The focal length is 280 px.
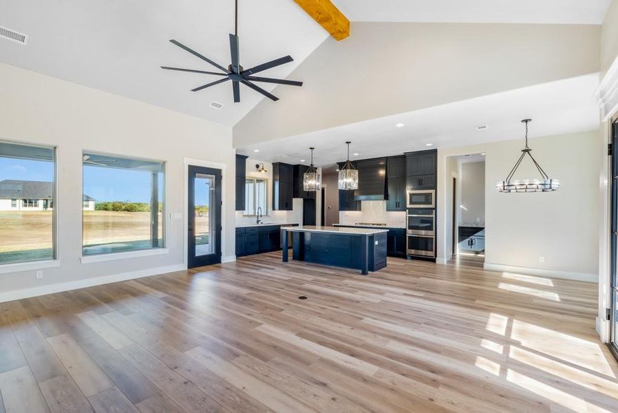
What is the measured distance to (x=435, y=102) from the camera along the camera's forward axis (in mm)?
3934

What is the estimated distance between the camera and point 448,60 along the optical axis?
150 inches

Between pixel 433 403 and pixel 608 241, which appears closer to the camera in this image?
pixel 433 403

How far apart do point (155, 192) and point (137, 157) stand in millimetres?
769

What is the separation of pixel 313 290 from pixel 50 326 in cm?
329

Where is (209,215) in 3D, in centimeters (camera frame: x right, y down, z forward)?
(-232, 20, 646)

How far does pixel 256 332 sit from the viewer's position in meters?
2.98

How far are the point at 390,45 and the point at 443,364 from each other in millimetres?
4253

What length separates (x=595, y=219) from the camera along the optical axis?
16.9 ft

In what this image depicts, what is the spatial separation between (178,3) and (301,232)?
4823 mm

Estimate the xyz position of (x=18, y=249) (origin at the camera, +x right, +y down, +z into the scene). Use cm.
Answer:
(-432, 64, 412)

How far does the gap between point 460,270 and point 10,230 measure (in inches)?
316

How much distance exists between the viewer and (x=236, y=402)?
1.91m

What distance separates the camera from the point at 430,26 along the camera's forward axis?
390 cm

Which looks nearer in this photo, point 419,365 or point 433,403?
point 433,403

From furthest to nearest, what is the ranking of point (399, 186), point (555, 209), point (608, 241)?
point (399, 186)
point (555, 209)
point (608, 241)

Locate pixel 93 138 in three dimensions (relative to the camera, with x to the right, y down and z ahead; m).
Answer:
(-3.66, -1.16, 4.70)

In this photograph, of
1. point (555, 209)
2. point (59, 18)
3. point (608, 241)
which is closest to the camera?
point (608, 241)

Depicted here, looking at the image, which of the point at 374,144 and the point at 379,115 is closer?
the point at 379,115

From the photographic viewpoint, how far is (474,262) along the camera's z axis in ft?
22.8

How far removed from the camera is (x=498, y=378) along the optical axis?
218 cm

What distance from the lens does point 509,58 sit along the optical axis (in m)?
3.40

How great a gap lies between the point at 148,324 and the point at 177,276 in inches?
93.1
